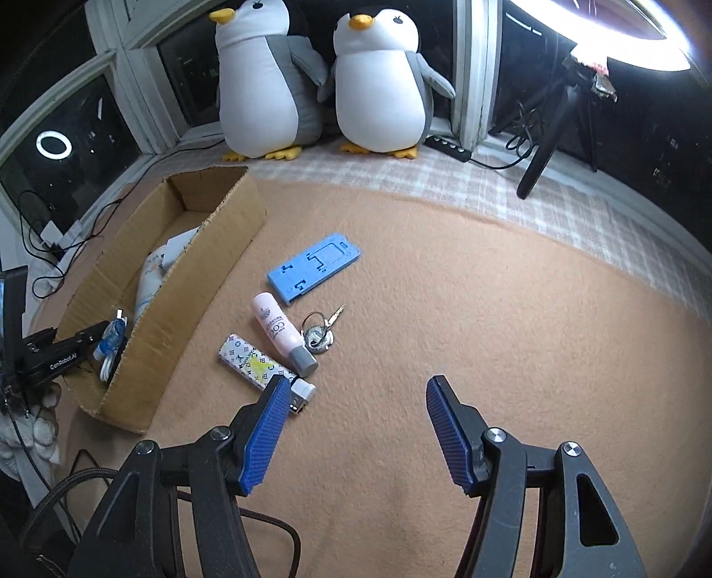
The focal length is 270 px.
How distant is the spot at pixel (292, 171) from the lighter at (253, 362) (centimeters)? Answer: Around 26.1 cm.
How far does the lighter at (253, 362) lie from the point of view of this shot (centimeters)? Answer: Around 18.3 cm.
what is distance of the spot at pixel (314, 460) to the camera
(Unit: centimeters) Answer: Around 15.6 cm.
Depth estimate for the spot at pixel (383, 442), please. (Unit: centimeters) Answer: Around 15.8 cm.
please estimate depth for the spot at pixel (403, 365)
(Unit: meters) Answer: Around 0.182 m.
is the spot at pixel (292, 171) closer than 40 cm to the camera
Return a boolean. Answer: True
